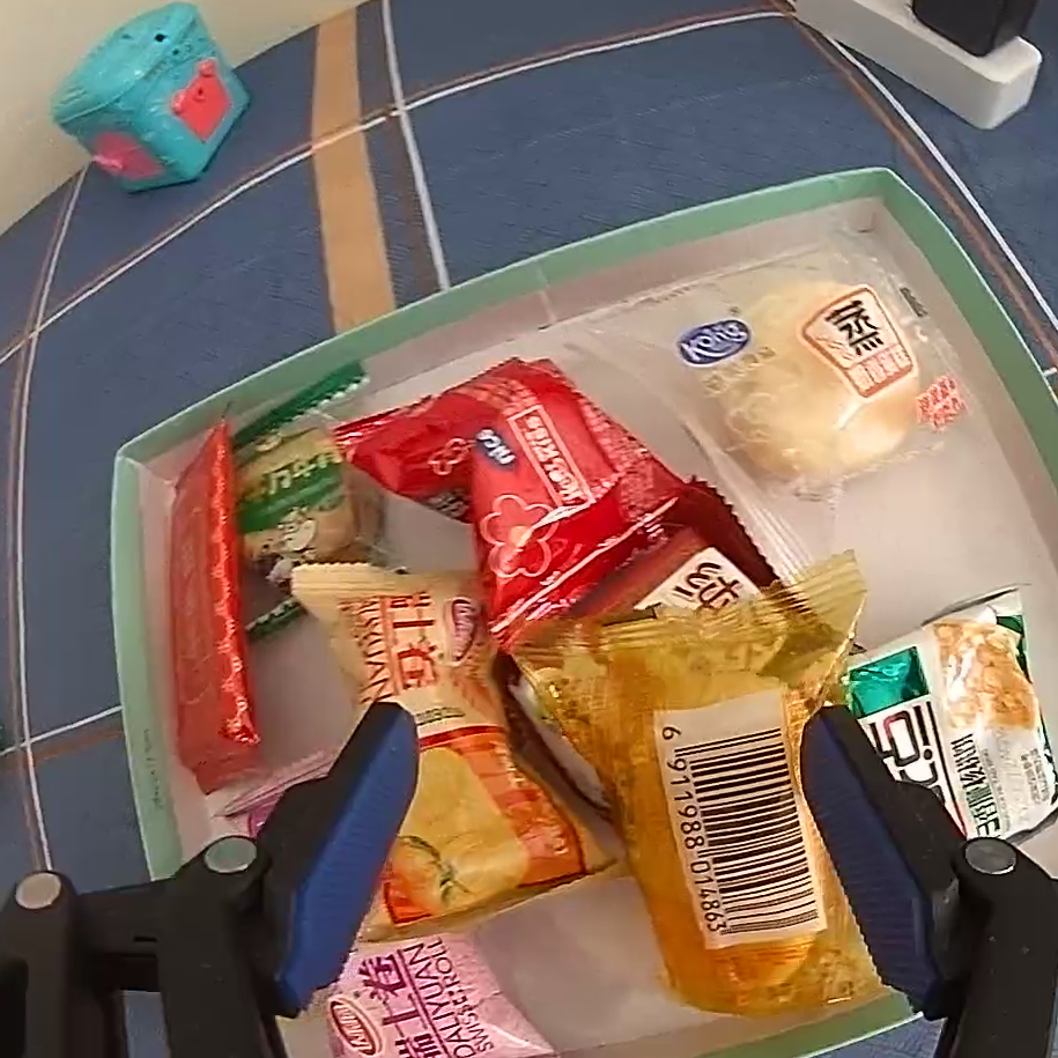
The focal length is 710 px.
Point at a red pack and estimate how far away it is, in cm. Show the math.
Location: (561, 496)
Edge pixels: (448, 390), (602, 576)
Size in pixels = √((602 - 448)² + (576 - 390)²) = 241 px
True size ≈ 6.2 cm
Distance from the camera = focal length × true size / size in pixels = 710 × 6.2 / 241 = 18.3 cm
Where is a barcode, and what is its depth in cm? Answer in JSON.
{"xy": [734, 809], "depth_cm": 12.7}
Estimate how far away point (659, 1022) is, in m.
0.162
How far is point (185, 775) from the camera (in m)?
0.197
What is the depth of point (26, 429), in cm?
27.1
